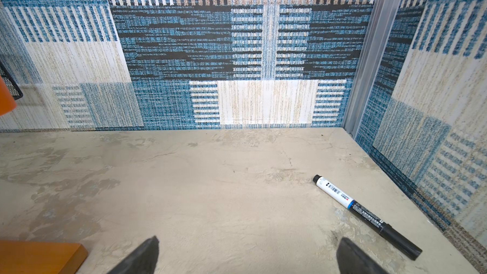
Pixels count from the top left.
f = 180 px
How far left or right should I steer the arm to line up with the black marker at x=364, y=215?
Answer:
right: 160 mm
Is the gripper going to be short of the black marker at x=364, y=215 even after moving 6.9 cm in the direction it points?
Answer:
yes
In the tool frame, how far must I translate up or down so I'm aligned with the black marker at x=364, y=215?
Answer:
down: 100 mm
